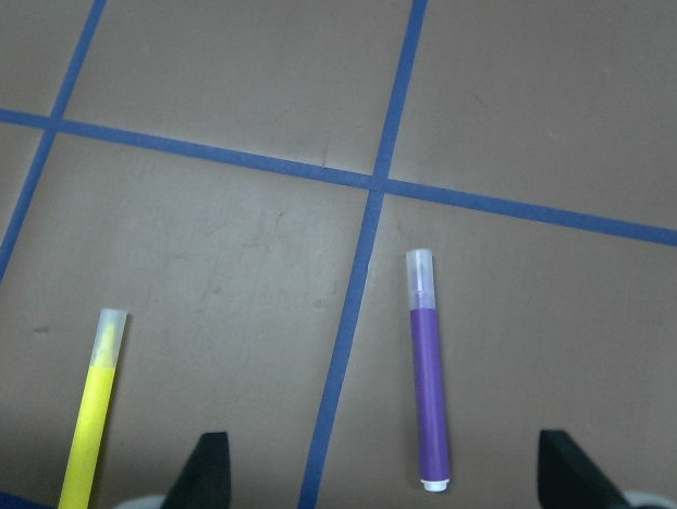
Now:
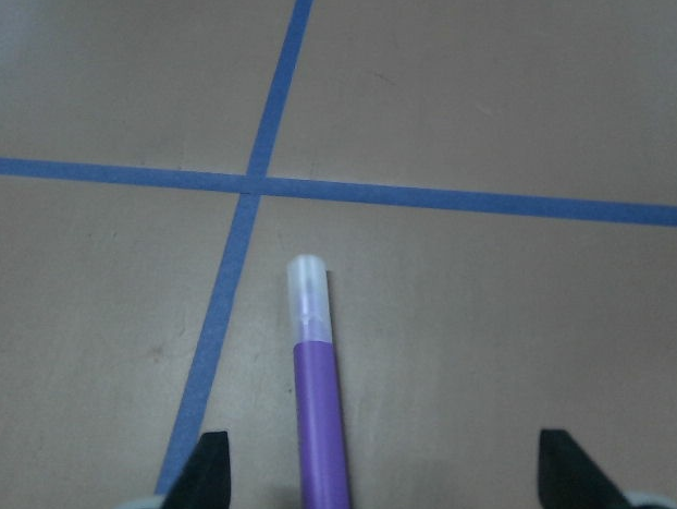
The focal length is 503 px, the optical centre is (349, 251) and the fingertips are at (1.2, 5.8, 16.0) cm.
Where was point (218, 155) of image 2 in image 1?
[351, 156]
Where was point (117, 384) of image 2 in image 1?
[295, 320]
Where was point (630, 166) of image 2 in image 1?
[653, 195]
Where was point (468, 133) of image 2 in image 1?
[539, 155]
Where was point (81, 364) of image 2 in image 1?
[269, 306]
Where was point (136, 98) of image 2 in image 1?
[284, 98]
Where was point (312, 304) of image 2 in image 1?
[424, 283]
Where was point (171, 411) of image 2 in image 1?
[331, 341]
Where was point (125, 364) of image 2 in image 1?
[299, 308]
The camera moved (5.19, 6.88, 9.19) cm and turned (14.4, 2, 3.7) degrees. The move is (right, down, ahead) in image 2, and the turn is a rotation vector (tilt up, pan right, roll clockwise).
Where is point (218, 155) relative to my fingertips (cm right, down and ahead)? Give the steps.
Match in image 1: (351, 156)
Lens distortion: small
Without the rotation = (351, 156) rotated by (-14.4, -2, -3.7) degrees = (331, 284)
Shift in y = 284 - 155 = 129 px
Pixels from centre = 284 - 251 = 33 px
Depth = (focal length * move down - pixels from centre * move ahead) / shift = (503 * 6.88 - 33 * 9.19) / 129 = (3460.64 - 303.27) / 129 = 3157.37 / 129 = 24.5 cm
Right of the camera = (x - centre x) * depth / focal length = (218 - 349) * 24.5 / 503 = -6.4 cm
Down from the camera = (y - centre y) * depth / focal length = (155 - 251) * 24.5 / 503 = -4.7 cm
From the fingertips = (right, down, depth) - fingertips = (-6.4, -4.7, 24.5) - (1.2, 5.8, 16.0) = (-7.6, -10.5, 8.5) cm
Between the fingers? no
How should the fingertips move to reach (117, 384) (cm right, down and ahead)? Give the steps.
Match in image 1: (295, 320)
Lens distortion: small
Without the rotation = (295, 320) rotated by (-14.4, -2, -3.7) degrees = (282, 461)
Shift in x = 282 - 117 = 165 px
Pixels from centre = 282 - 349 = -67 px
Depth = (focal length * move right - pixels from centre * move ahead) / shift = (503 * 5.19 - (-67) * 9.19) / 165 = (2610.57 - (-615.73)) / 165 = 3226.3 / 165 = 19.6 cm
Right of the camera = (x - centre x) * depth / focal length = (117 - 349) * 19.6 / 503 = -9.0 cm
Down from the camera = (y - centre y) * depth / focal length = (384 - 251) * 19.6 / 503 = 5.2 cm
From the fingertips = (right, down, depth) - fingertips = (-9.0, 5.2, 19.6) - (1.2, 5.8, 16.0) = (-10.2, -0.6, 3.6) cm
Between the fingers? no
